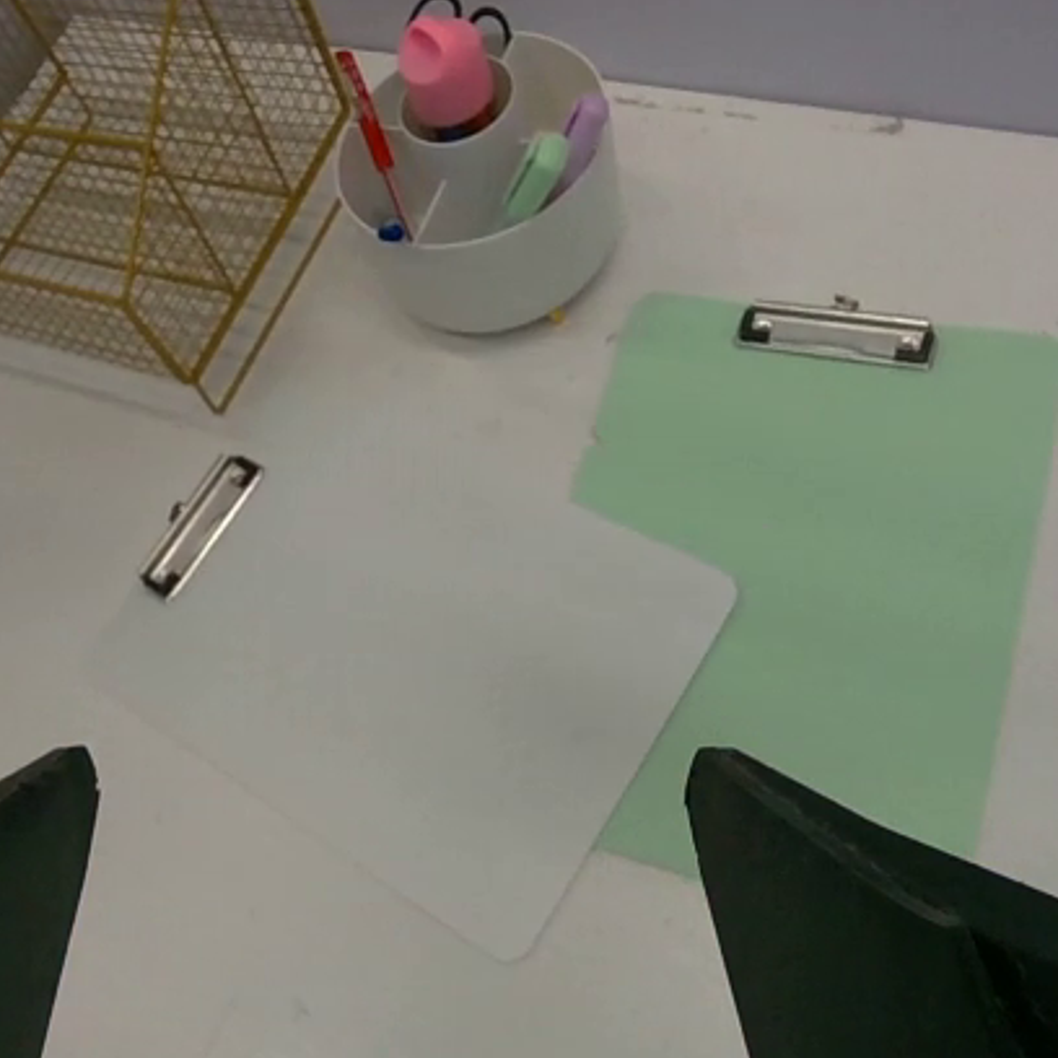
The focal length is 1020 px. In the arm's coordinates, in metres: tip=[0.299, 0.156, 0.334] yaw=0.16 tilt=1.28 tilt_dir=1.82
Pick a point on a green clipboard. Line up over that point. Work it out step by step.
Green clipboard: at (864, 483)
Where the gripper would land: (617, 980)
Gap right in the picture: about 0.144 m
Gap up in the picture: about 0.227 m
Picture right, in the arm's axes = (cos(yaw), sin(yaw)) = (cos(0.16), sin(0.16)) = (0.987, 0.159)
Picture up, in the arm's axes = (-sin(yaw), cos(yaw)) = (-0.159, 0.987)
Move = gap right * picture right + gap up * picture up = 0.144 * (0.987, 0.159) + 0.227 * (-0.159, 0.987) = (0.106, 0.247) m
New position = tip + move = (0.299, 0.156) + (0.106, 0.247) = (0.405, 0.403) m
Length of the move = sqrt(0.106^2 + 0.247^2) = 0.269 m
Lined up to begin with (within 0.02 m)? 0.269 >= 0.02, so no
